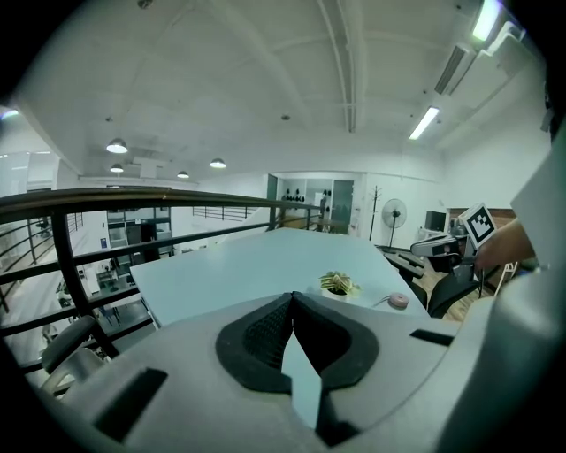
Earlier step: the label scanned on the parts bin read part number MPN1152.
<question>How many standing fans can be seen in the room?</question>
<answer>There is one standing fan.</answer>
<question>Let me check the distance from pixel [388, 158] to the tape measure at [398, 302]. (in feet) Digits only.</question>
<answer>13.4</answer>
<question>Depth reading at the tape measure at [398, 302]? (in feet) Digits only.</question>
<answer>0.8</answer>
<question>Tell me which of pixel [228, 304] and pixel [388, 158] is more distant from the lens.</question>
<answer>pixel [388, 158]</answer>
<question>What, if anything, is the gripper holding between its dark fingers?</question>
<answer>The gripper is not holding anything.</answer>
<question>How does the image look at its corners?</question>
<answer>Dark, with fisheye vignetting.</answer>
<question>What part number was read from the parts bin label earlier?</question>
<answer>The part number was MPN1152.</answer>
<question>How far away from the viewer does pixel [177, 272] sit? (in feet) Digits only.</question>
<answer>1.0</answer>
